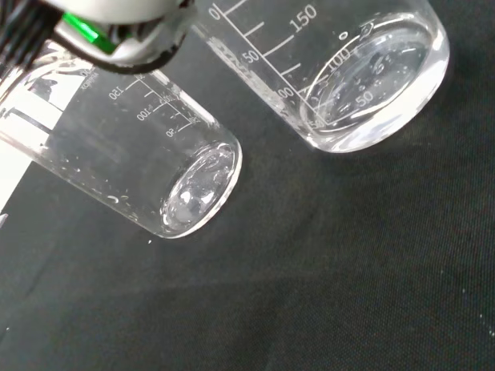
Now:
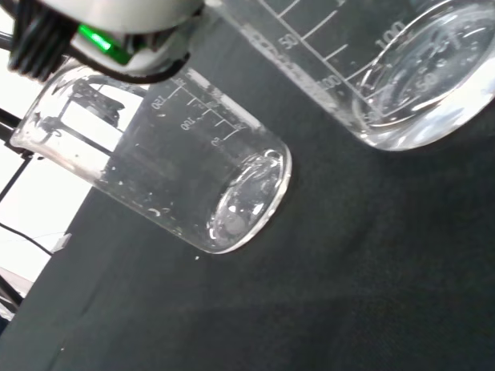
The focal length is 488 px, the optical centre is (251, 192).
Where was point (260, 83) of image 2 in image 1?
[211, 77]
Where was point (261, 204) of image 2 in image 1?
[212, 193]
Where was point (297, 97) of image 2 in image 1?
[247, 94]
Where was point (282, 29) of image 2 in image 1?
[246, 46]
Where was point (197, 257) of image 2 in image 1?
[150, 241]
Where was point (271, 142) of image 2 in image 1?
[223, 136]
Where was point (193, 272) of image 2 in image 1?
[146, 254]
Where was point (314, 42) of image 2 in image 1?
[273, 59]
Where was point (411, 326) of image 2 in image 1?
[343, 301]
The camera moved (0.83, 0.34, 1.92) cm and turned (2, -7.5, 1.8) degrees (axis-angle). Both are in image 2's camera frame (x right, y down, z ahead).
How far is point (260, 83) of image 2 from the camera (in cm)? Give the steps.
In image 1: (211, 77)
Lens distortion: small
Without the rotation = (211, 77) rotated by (-2, 7.5, -1.8) degrees = (272, 95)
Parallax in x = 272 − 260 = 12 px
Pixels from centre = 272 − 251 = 21 px
Depth = (focal length × move right − pixels from centre × move ahead) ÷ parallax = (488 × 0.83 − 21 × 1.92) ÷ 12 = (405.04 − 40.32) ÷ 12 = 364.72 ÷ 12 = 30.4 cm
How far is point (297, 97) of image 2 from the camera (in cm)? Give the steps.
In image 1: (247, 94)
Lens distortion: small
Without the rotation = (247, 94) rotated by (-2, 7.5, -1.8) degrees = (308, 110)
Parallax in y = 110 − 97 = 13 px
Pixels from centre = 110 − 192 = -82 px
Depth = (focal length × move down − pixels from centre × move ahead) ÷ parallax = (488 × 0.34 − (-82) × 1.92) ÷ 13 = (165.92 − (-157.44)) ÷ 13 = 323.36 ÷ 13 = 24.9 cm
